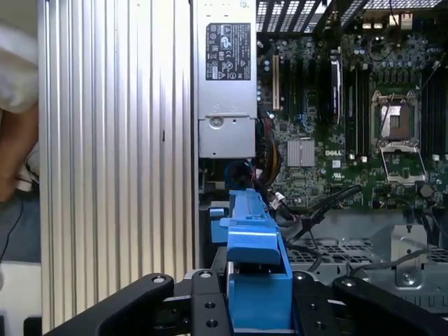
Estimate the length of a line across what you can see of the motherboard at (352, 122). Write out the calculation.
Real size ≈ 28.0 cm
Edges: (351, 34), (353, 207)
Size in pixels = √((353 − 351)² + (207 − 34)²) = 173 px
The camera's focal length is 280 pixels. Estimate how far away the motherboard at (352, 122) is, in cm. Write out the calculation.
Distance = focal length × real size / size in pixels = 280 × 28.0 / 173 = 45.3 cm
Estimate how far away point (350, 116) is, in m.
0.43
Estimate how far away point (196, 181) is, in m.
0.31
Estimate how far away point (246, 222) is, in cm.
13.6
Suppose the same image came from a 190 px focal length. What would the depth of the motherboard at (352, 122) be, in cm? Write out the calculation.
Distance = focal length × real size / size in pixels = 190 × 28.0 / 173 = 30.8 cm
